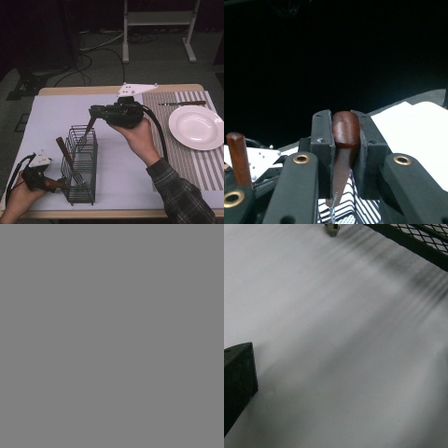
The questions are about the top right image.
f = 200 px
When you look at this picture and think about how far things are from the camera, which would you say is nearer, the point at <314, 167> or the point at <441, 51>?
the point at <314, 167>
When you look at this picture and think about how far things are from the camera, which would you say is nearer, the point at <340, 104> or the point at <285, 60>?
the point at <285, 60>
When you look at this picture and think about how far things are from the camera, which would you say is nearer, the point at <421, 31> or the point at <302, 77>?
the point at <302, 77>
The point at <340, 104> from the point at <441, 51>, distance?
around 76.3 cm
Calculate the distance from the point at <285, 60> to the point at <302, 77>.
around 12.4 cm
